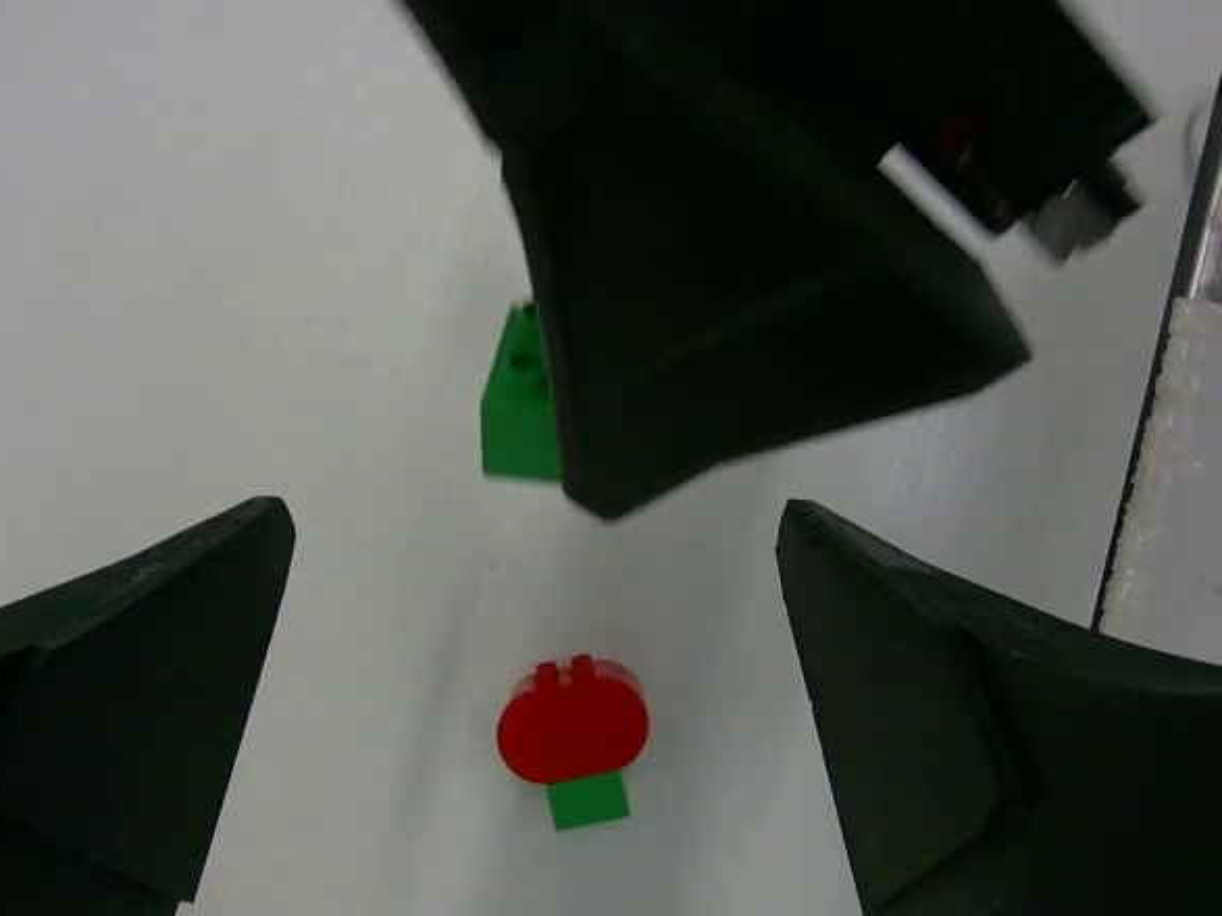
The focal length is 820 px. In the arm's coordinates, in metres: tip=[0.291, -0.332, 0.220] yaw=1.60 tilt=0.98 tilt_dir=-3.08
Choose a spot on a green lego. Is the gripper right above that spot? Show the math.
Green lego: at (521, 448)
Going straight down, the gripper lands at: (578, 511)
Offset right in the picture ≈ -0.002 m
Offset up in the picture ≈ 0.013 m
Picture right, in the arm's axes = (cos(yaw), sin(yaw)) = (cos(1.60), sin(1.60)) = (-0.029, 1.000)
Picture up, in the arm's axes = (-sin(yaw), cos(yaw)) = (-1.000, -0.029)
Move = offset right × picture right + offset up × picture up = -0.002 × (-0.029, 1.000) + 0.013 × (-1.000, -0.029) = (-0.013, -0.002) m
Target = tip + move = (0.291, -0.332) + (-0.013, -0.002) = (0.278, -0.334) m
Distance to move = √((-0.013)² + (-0.002)²) = 0.013 m
Lined up (within 0.02 m)? 0.013 < 0.02, so yes
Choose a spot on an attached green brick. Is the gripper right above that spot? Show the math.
Attached green brick: at (590, 800)
Going straight down, the gripper lands at: (578, 511)
Offset right in the picture ≈ 0.004 m
Offset up in the picture ≈ -0.116 m
Picture right, in the arm's axes = (cos(yaw), sin(yaw)) = (cos(1.60), sin(1.60)) = (-0.029, 1.000)
Picture up, in the arm's axes = (-sin(yaw), cos(yaw)) = (-1.000, -0.029)
Move = offset right × picture right + offset up × picture up = 0.004 × (-0.029, 1.000) + (-0.116) × (-1.000, -0.029) = (0.116, 0.007) m
Target = tip + move = (0.291, -0.332) + (0.116, 0.007) = (0.407, -0.325) m
Distance to move = √(0.116² + 0.007²) = 0.116 m
Lined up (within 0.02 m)? 0.116 ≥ 0.02, so no
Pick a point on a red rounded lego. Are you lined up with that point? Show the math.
Red rounded lego: at (577, 719)
Going straight down, the gripper lands at: (578, 511)
Offset right in the picture ≈ 0.000 m
Offset up in the picture ≈ -0.083 m
Picture right, in the arm's axes = (cos(yaw), sin(yaw)) = (cos(1.60), sin(1.60)) = (-0.029, 1.000)
Picture up, in the arm's axes = (-sin(yaw), cos(yaw)) = (-1.000, -0.029)
Move = offset right × picture right + offset up × picture up = 0.000 × (-0.029, 1.000) + (-0.083) × (-1.000, -0.029) = (0.083, 0.002) m
Target = tip + move = (0.291, -0.332) + (0.083, 0.002) = (0.374, -0.330) m
Distance to move = √(0.083² + 0.002²) = 0.083 m
Lined up (within 0.02 m)? 0.083 ≥ 0.02, so no
